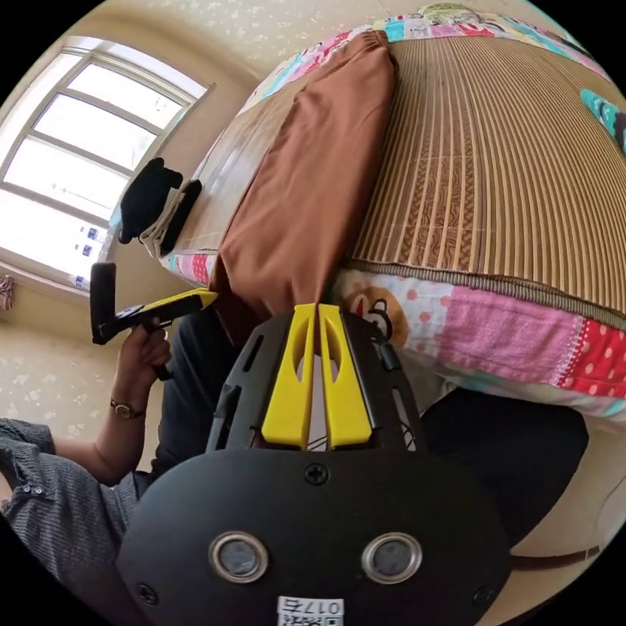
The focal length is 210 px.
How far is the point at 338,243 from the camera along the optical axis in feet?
0.599

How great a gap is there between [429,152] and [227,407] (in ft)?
0.904

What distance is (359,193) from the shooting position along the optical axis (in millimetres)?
184

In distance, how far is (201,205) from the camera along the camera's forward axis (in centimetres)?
57.9

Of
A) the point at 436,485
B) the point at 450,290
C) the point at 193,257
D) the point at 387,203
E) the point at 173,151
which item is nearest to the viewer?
the point at 436,485

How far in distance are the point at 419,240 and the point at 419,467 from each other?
6.41 inches

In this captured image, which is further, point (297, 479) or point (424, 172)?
point (424, 172)

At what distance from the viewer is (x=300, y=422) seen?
2.44 inches

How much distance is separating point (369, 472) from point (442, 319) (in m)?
0.129

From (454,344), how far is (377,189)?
0.170m

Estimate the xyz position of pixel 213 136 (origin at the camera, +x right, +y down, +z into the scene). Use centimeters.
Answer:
(-74.3, -130.2, 112.6)

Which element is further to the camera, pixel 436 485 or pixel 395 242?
pixel 395 242

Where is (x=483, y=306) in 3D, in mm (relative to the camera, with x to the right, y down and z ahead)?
(117, -4, 115)

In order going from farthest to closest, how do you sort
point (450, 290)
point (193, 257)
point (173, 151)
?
point (173, 151), point (193, 257), point (450, 290)

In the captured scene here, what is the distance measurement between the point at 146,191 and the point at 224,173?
33.5cm

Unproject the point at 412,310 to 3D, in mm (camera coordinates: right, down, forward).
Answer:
(78, -2, 153)

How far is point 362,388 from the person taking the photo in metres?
0.072

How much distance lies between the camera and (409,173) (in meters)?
0.175

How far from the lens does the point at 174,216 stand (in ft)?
2.078

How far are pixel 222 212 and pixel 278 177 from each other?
0.201 m

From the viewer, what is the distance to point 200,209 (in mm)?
573

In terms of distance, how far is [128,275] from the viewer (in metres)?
1.083

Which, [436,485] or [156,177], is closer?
[436,485]
